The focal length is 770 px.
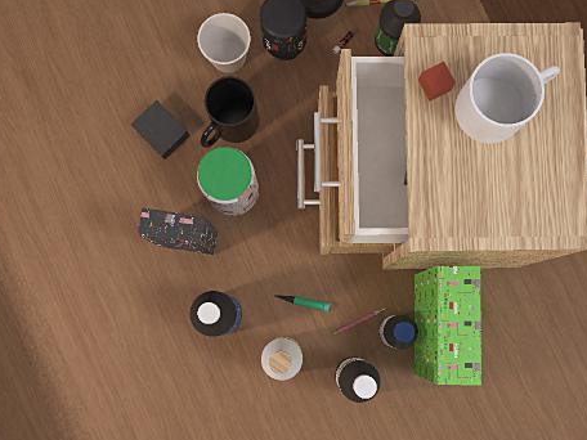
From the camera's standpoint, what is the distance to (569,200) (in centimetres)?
94.8

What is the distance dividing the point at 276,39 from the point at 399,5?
19.6 cm

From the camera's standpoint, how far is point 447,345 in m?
1.031

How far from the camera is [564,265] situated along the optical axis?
1259 millimetres

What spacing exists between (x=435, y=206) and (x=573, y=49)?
26.8 cm

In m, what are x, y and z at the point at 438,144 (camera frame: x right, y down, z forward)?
(0.181, -0.094, 0.959)

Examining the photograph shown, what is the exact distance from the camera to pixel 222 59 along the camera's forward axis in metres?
1.306

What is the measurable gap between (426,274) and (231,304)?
0.963 feet

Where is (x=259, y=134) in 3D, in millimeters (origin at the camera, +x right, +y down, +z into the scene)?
(-56, -142, 1292)

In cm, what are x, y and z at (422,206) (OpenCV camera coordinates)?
(16.1, -1.6, 94.8)

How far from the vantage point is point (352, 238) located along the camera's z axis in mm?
1034

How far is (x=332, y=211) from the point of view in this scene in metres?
1.147

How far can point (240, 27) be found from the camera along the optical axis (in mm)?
1255

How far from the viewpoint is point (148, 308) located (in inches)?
49.41

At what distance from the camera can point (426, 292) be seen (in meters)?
1.132
